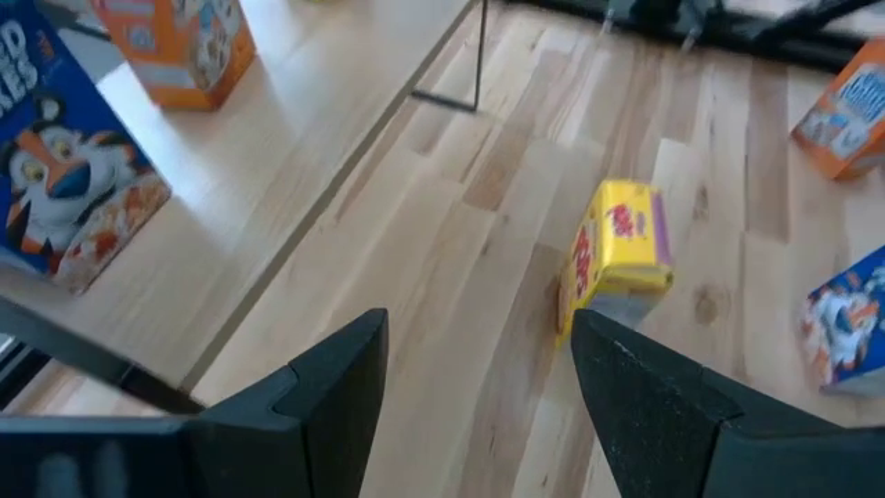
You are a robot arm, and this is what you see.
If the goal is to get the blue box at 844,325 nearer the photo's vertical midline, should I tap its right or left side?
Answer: right
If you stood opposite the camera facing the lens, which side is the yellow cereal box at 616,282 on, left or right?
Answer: left
